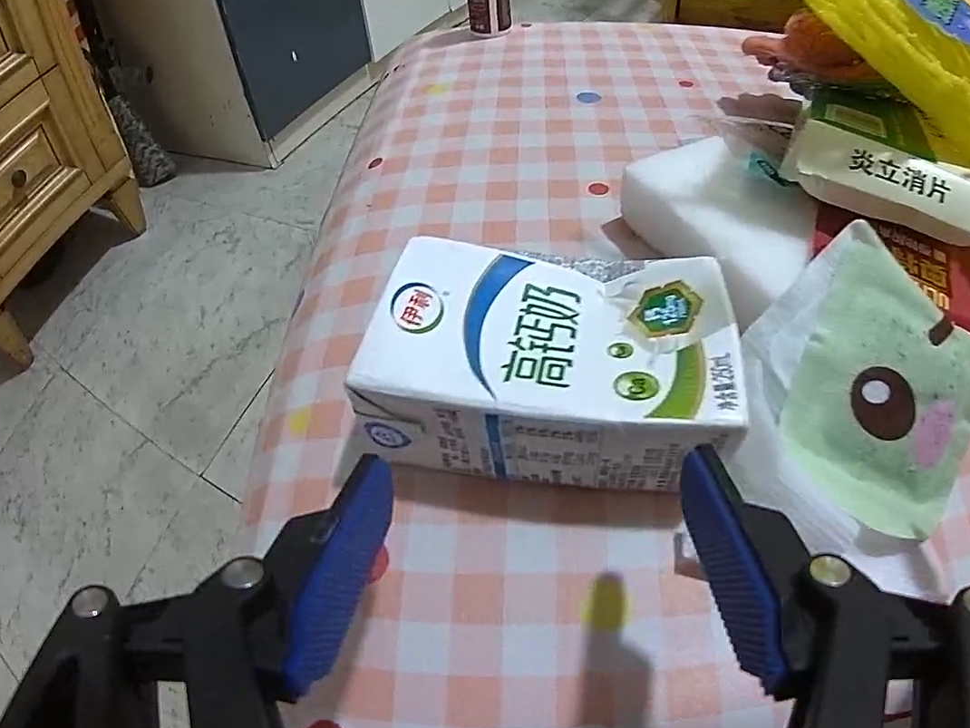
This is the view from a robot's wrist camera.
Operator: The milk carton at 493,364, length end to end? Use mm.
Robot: approx. 104 mm
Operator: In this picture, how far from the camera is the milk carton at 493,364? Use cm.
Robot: approx. 15 cm
